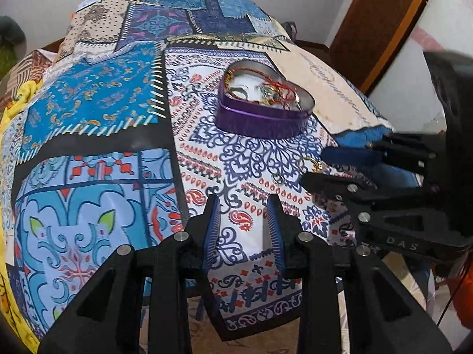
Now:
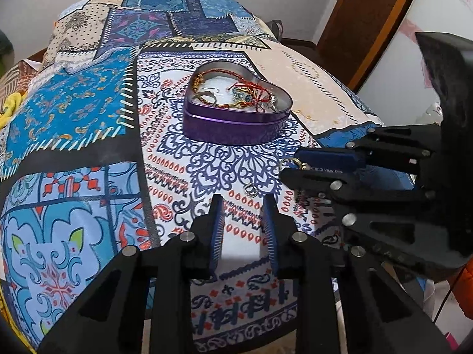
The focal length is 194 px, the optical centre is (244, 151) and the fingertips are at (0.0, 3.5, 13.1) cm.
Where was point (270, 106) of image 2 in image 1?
[295, 105]
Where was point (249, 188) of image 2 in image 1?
[277, 177]
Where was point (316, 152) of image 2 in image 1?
[335, 150]
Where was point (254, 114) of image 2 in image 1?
[281, 110]
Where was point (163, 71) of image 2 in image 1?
[191, 66]
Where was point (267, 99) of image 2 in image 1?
[292, 98]
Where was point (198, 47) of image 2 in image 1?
[222, 46]
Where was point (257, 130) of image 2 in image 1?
[283, 125]
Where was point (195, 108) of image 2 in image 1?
[230, 102]
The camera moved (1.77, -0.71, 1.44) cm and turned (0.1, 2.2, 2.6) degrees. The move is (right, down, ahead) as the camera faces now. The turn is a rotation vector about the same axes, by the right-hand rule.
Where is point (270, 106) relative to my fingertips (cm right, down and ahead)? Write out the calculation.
In image 1: (295, 105)
Lens distortion: too large to triangulate
Depth ≈ 17.2 cm
Right of the camera = (x - centre x) · depth / focal length = (270 - 244) · 17.2 / 194 = 2.3 cm
Down from the camera = (y - centre y) · depth / focal length = (106 - 151) · 17.2 / 194 = -4.0 cm
Offset = (right, down, depth) - fingertips = (2.3, -4.0, 17.2) - (0.0, 3.5, 13.1) = (2.3, -7.5, 4.1) cm
Between the fingers? no
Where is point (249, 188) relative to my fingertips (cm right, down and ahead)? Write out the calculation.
In image 1: (277, 177)
Lens distortion: small
With the camera's turn undone = (277, 177) rotated by (-0.1, -2.2, -2.6) degrees = (271, 176)
Shift in x = 271 - 249 = 22 px
Pixels from centre = 271 - 244 = 27 px
Depth = (focal length · move right - pixels from centre · move ahead) / shift = (194 · 1.77 - 27 · 1.44) / 22 = (343.38 - 38.88) / 22 = 304.5 / 22 = 13.8 cm
Right of the camera = (x - centre x) · depth / focal length = (249 - 244) · 13.8 / 194 = 0.4 cm
Down from the camera = (y - centre y) · depth / focal length = (188 - 151) · 13.8 / 194 = 2.6 cm
Offset = (right, down, depth) - fingertips = (0.4, 2.6, 13.8) - (0.0, 3.5, 13.1) = (0.4, -0.9, 0.7) cm
Between the fingers? maybe
